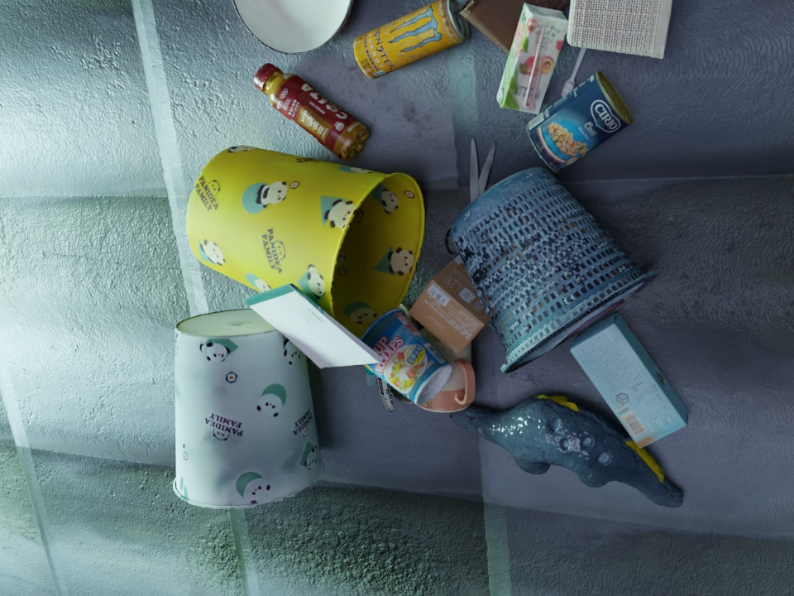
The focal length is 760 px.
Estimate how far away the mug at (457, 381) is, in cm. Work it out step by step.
Edges: (429, 333), (429, 411)
Physical size ≈ 11.2 cm
Size in pixels = 411 − 333 = 78 px
Distance = focal length × physical size ÷ size in pixels = 760 × 11.2 ÷ 78 = 109.1 cm
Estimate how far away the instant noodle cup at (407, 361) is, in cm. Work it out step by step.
Edges: (371, 324), (433, 397)
Physical size ≈ 13.0 cm
Size in pixels = √((433 − 371)² + (397 − 324)²) = 96 px
Distance = focal length × physical size ÷ size in pixels = 760 × 13.0 ÷ 96 = 102.9 cm
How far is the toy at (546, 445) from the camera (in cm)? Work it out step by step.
Edges: (451, 414), (661, 466)
Physical size ≈ 30.7 cm
Size in pixels = √((661 − 451)² + (466 − 414)²) = 216 px
Distance = focal length × physical size ÷ size in pixels = 760 × 30.7 ÷ 216 = 108.0 cm
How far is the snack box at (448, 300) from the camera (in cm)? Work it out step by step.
Edges: (463, 261), (413, 318)
Physical size ≈ 10.4 cm
Size in pixels = √((463 − 413)² + (318 − 261)²) = 76 px
Distance = focal length × physical size ÷ size in pixels = 760 × 10.4 ÷ 76 = 104.0 cm
